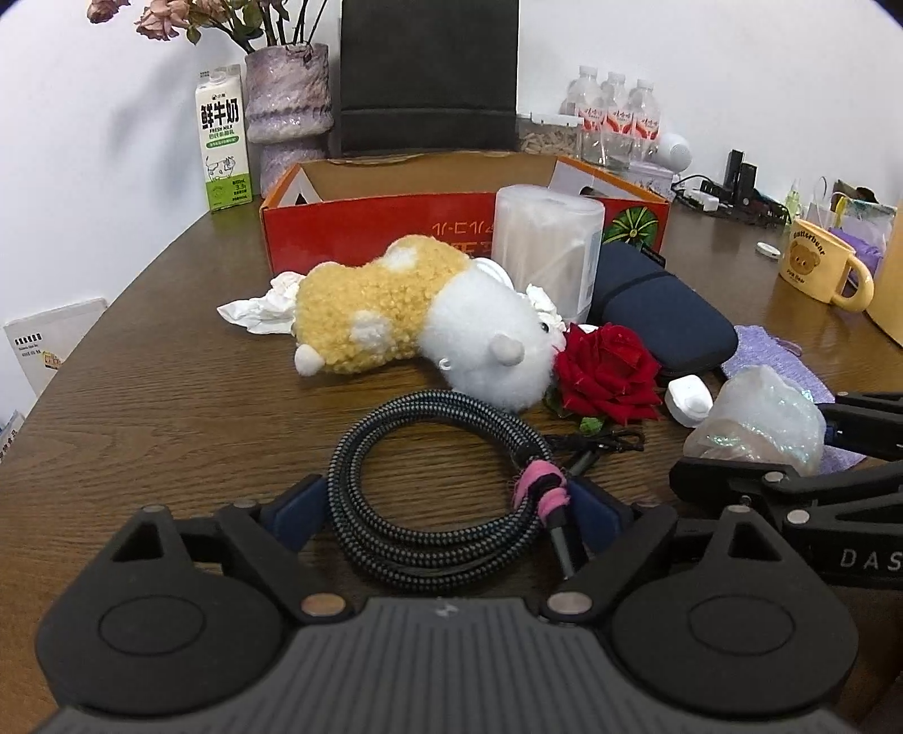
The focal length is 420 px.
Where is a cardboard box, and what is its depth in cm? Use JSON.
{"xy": [343, 212], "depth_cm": 26.5}
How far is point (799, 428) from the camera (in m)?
0.116
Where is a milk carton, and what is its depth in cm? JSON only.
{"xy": [220, 110], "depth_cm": 46.5}
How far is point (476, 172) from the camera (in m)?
0.475
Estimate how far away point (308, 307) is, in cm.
19.4
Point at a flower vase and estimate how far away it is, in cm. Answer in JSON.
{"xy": [289, 103], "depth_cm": 46.0}
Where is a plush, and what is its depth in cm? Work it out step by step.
Pixel: (424, 299)
Edges: (296, 294), (562, 339)
Size in pixels = sqrt((562 - 296)^2 + (339 - 294)^2) = 270 px
Real size: about 13.3 cm
Distance = focal length * real size / size in pixels = 420 * 13.3 / 270 = 20.7 cm
